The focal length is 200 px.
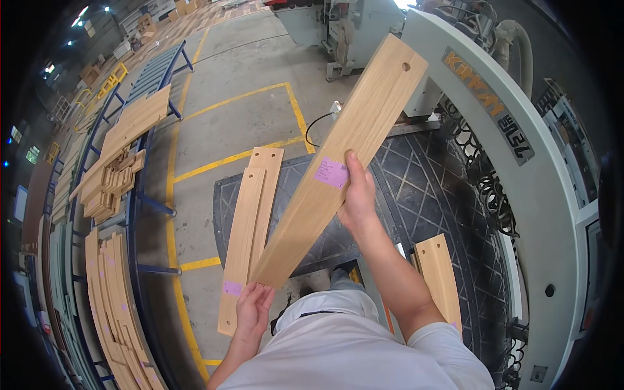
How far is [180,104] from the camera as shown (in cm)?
198.3

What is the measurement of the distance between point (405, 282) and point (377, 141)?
0.776 ft

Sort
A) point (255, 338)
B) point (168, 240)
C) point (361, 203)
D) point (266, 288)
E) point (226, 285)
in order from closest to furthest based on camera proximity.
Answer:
point (361, 203) → point (255, 338) → point (266, 288) → point (226, 285) → point (168, 240)

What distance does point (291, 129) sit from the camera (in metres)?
1.758

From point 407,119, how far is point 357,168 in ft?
2.281

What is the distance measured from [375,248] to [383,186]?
405 mm

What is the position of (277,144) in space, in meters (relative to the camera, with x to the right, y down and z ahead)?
(-0.280, -0.470, 1.683)

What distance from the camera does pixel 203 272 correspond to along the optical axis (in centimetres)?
130.9

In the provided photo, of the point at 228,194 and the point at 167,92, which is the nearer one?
the point at 228,194

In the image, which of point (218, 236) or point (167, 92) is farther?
point (167, 92)

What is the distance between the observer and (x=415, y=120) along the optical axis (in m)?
0.785

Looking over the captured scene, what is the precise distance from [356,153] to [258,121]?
1711 millimetres

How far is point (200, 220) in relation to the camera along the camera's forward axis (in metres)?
1.442

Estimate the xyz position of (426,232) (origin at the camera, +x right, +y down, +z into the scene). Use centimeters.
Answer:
(40.3, 11.6, 59.9)

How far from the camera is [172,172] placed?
1627mm

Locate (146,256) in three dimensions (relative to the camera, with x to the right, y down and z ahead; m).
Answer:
(-1.645, 0.580, 1.445)

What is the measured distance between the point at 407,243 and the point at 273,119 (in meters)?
1.650

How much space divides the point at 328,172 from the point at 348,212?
0.072 meters

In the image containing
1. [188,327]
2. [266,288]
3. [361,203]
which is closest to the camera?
[361,203]

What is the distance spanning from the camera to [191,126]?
1.795 meters

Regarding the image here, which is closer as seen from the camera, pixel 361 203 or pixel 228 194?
pixel 361 203

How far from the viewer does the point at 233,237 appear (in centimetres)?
58.4

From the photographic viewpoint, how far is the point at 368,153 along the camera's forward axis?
0.288 metres
